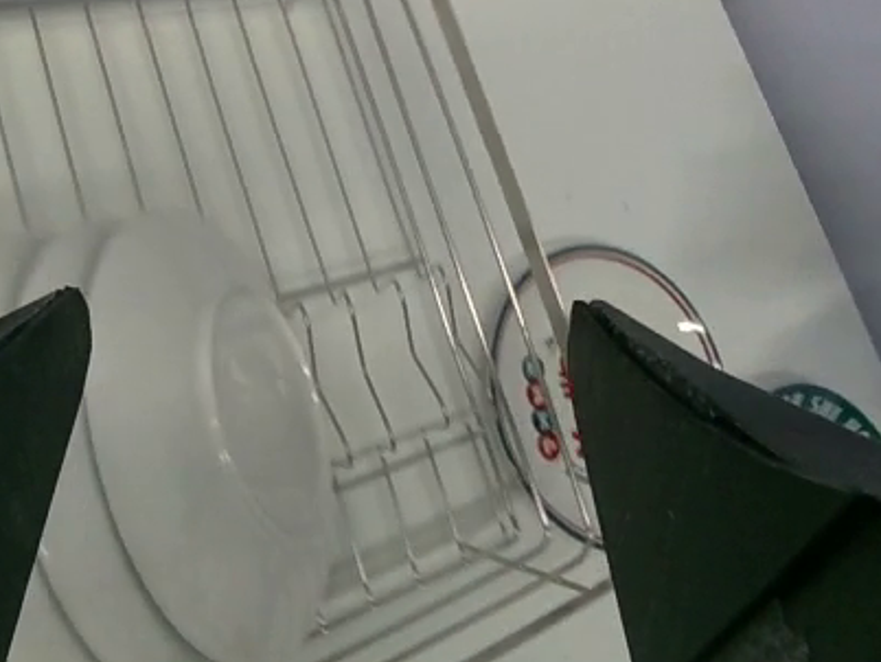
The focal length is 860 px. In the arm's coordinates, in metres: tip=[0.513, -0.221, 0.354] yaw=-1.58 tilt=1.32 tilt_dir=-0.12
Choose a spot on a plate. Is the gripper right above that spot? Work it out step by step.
Plate: pixel (200, 391)
Where the gripper would land: (140, 446)
Offset right in the image ~ 0.020 m
Offset up in the image ~ 0.022 m
Image right, in the arm's axes = (cos(yaw), sin(yaw)) = (cos(-1.58), sin(-1.58)) = (-0.009, -1.000)
Image up, in the arm's axes = (-sin(yaw), cos(yaw)) = (1.000, -0.009)
Move = offset right * image right + offset up * image up = 0.020 * (-0.009, -1.000) + 0.022 * (1.000, -0.009) = (0.022, -0.020) m
Goal = tip + move = (0.513, -0.221) + (0.022, -0.020) = (0.535, -0.241) m
Length of the move = sqrt(0.022**2 + (-0.020)**2) = 0.030 m
Lined up (within 0.02 m)? 0.030 >= 0.02, so no
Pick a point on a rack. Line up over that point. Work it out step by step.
Rack: pixel (60, 49)
Where the gripper would land: (140, 446)
Offset right in the image ~ -0.050 m
Offset up in the image ~ 0.233 m
Image right, in the arm's axes = (cos(yaw), sin(yaw)) = (cos(-1.58), sin(-1.58)) = (-0.009, -1.000)
Image up, in the arm's axes = (-sin(yaw), cos(yaw)) = (1.000, -0.009)
Move = offset right * image right + offset up * image up = -0.050 * (-0.009, -1.000) + 0.233 * (1.000, -0.009) = (0.233, 0.048) m
Goal = tip + move = (0.513, -0.221) + (0.233, 0.048) = (0.746, -0.173) m
Length of the move = sqrt(0.233**2 + 0.048**2) = 0.238 m
Lined up to begin with (within 0.02 m)? 0.238 >= 0.02, so no
